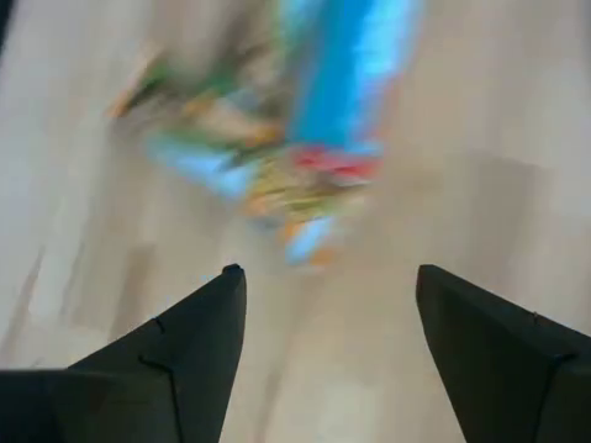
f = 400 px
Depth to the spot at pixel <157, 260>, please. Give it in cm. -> around 19.6 cm
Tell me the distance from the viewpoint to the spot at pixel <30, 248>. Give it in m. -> around 0.205 m
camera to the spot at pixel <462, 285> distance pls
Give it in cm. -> around 8.8 cm
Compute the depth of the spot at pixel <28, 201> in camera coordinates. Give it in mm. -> around 206 mm
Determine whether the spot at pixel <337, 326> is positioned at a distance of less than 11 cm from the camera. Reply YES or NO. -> NO
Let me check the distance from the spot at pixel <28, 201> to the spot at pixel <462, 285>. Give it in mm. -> around 211 mm
